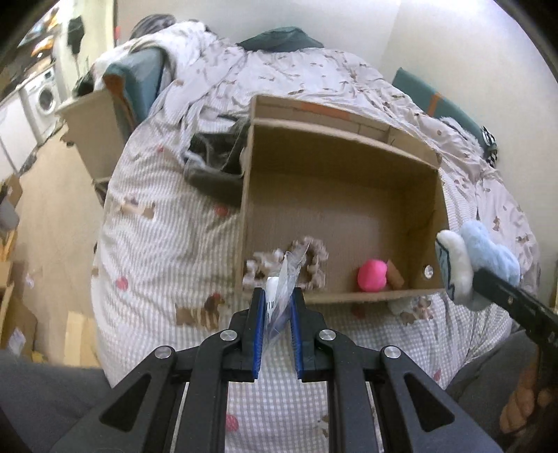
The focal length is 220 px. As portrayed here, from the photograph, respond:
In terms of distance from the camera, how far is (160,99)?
0.417m

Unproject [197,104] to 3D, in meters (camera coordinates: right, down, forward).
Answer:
(-0.209, -0.353, 0.466)

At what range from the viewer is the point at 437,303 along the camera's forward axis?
0.283m

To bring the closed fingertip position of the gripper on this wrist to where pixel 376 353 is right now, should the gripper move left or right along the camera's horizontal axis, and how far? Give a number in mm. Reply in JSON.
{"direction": "right", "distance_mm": 40}

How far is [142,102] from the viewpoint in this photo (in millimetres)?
360

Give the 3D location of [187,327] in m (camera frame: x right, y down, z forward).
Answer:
(-0.105, 0.107, 0.222)

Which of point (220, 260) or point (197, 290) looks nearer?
point (197, 290)

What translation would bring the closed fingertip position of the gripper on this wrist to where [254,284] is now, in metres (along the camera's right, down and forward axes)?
(-0.026, 0.022, 0.122)

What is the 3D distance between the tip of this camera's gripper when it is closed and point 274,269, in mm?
119

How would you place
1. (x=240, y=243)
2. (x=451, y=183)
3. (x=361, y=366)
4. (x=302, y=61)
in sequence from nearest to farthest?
(x=361, y=366), (x=240, y=243), (x=451, y=183), (x=302, y=61)

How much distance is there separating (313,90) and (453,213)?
2.377 ft

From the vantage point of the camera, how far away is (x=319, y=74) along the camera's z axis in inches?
34.20

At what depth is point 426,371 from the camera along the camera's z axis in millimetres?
211

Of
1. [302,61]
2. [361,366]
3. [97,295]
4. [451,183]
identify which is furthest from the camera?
[302,61]

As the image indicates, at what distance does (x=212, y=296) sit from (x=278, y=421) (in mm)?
168

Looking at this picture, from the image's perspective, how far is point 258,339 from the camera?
3.16 inches

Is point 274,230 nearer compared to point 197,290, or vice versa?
point 197,290

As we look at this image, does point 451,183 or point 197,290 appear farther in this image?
point 451,183

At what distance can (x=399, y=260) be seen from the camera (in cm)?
31.6

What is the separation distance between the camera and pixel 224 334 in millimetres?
79

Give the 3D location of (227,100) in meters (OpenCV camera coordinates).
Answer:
(-0.155, -0.428, 0.564)

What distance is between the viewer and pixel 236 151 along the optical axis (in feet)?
1.040

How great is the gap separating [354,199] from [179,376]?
1.086 feet

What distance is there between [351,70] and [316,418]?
155.3cm

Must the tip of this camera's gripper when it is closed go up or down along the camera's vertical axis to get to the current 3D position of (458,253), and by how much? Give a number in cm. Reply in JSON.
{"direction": "up", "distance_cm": 2.2}

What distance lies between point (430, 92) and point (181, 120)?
55.98 inches

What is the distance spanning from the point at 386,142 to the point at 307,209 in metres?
0.267
